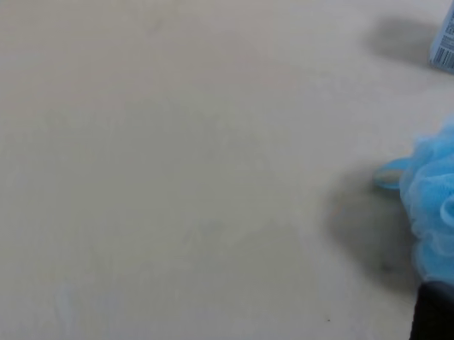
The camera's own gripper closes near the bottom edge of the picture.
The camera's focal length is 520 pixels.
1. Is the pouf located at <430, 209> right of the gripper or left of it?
right
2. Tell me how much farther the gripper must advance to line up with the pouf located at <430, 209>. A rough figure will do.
~23 centimeters
